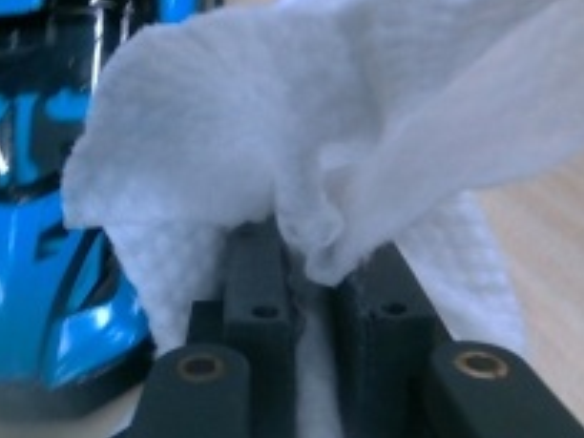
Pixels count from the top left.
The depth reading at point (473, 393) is 63 millimetres.
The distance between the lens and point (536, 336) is 108 millimetres.
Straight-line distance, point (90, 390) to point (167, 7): 70 millimetres.
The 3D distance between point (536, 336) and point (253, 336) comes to 60 millimetres.
